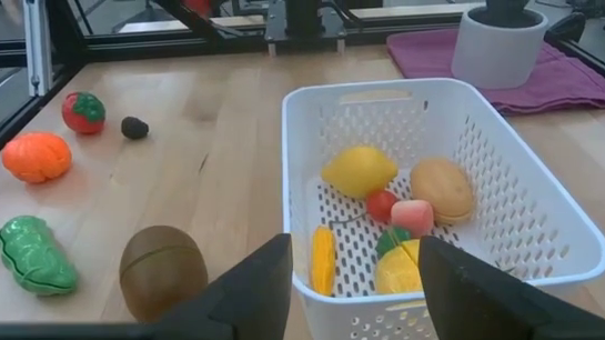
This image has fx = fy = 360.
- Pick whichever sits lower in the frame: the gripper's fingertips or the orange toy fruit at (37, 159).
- The gripper's fingertips
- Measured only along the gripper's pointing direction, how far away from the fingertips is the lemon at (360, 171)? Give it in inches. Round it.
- Approx. 7 inches
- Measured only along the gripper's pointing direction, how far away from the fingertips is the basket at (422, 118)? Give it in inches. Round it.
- Approx. 9 inches
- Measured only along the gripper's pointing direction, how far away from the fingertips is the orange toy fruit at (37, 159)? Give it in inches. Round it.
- Approx. 9 inches
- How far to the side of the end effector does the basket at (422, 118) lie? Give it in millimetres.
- Right 76 millimetres
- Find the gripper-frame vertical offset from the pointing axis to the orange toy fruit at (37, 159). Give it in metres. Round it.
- Down 0.03 metres
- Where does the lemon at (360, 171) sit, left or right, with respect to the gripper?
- Right
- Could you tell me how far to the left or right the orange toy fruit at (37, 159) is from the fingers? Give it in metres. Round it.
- Left 0.28 metres
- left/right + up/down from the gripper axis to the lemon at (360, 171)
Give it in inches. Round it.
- Right 1 inch, down 1 inch
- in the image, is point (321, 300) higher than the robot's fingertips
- No
